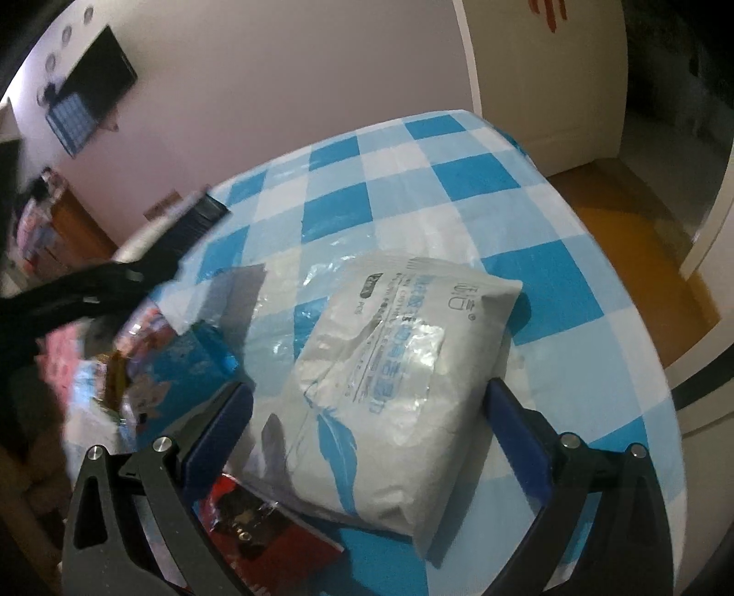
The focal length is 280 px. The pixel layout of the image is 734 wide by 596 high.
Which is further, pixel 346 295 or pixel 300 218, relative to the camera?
pixel 300 218

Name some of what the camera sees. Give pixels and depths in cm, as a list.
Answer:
- white tissue pack (395, 381): 10.3 cm
- blue cartoon wrapper (170, 372): 13.5 cm
- red snack wrapper (257, 527): 8.5 cm

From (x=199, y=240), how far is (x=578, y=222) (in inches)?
9.95

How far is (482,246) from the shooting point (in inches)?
6.12

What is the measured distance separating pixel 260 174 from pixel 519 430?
0.355 m

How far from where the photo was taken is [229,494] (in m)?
0.099

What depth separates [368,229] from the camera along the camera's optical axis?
0.189m

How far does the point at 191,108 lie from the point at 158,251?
1341 millimetres

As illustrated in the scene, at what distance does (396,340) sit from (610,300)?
4.80 inches

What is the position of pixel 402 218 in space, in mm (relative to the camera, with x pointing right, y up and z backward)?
(21, 59, -186)

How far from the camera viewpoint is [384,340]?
11.5cm

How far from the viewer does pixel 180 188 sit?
121.1 cm

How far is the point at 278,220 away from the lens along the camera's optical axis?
23.0 centimetres

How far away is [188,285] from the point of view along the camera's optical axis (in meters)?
0.224

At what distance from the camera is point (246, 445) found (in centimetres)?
12.5

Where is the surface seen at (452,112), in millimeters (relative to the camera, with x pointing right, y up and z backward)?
(97, 229, -270)

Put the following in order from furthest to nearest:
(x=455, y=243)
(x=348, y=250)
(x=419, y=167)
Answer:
1. (x=419, y=167)
2. (x=348, y=250)
3. (x=455, y=243)

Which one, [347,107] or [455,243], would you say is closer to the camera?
[455,243]
